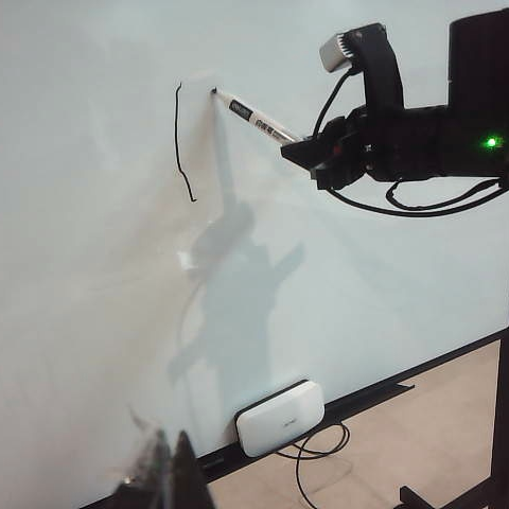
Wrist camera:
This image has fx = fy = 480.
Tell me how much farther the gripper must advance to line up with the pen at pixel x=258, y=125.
About 43.8 cm, forward only.
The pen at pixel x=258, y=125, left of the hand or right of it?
Right, as far as I can tell.
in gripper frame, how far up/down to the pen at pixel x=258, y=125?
Move the gripper 4.5 cm down.
